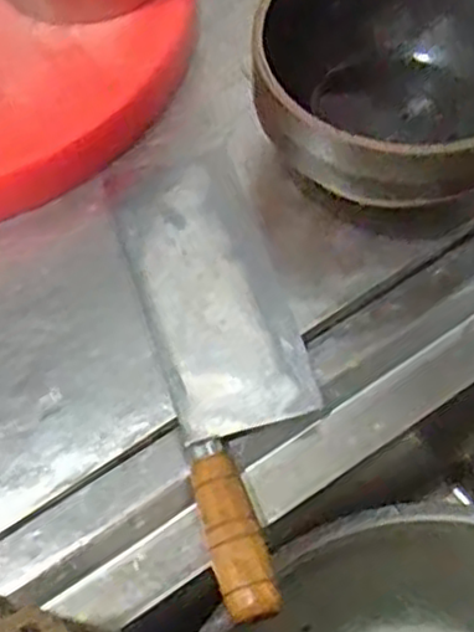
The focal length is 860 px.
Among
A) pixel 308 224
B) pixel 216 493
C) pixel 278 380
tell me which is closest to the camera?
pixel 216 493

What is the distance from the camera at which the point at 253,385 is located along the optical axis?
0.507 meters

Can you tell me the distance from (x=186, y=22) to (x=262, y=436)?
298 millimetres

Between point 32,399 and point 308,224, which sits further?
point 308,224

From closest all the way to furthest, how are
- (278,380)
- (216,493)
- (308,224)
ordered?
(216,493)
(278,380)
(308,224)

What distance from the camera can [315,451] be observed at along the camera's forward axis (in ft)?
1.675

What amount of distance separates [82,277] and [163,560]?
0.188 meters

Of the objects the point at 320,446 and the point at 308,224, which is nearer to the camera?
the point at 320,446

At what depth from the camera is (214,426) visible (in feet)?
1.625

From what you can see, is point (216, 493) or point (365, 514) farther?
point (365, 514)

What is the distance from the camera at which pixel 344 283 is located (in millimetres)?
552

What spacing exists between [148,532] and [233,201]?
0.746ft

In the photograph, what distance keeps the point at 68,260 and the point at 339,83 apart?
21.1cm

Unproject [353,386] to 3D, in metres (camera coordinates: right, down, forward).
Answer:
(0.071, 0.044, 0.528)

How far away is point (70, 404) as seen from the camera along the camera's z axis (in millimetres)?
503

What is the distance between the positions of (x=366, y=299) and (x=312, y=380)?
71 mm

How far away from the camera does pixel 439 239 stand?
0.570 metres

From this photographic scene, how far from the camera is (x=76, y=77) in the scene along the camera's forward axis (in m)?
0.573

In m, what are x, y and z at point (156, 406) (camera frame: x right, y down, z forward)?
(-0.047, 0.054, 0.503)

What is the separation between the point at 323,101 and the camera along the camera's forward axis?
0.588m

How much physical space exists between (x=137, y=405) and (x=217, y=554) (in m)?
0.105

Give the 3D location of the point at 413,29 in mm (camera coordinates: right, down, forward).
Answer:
(111, -179, 565)

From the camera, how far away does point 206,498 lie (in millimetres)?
460
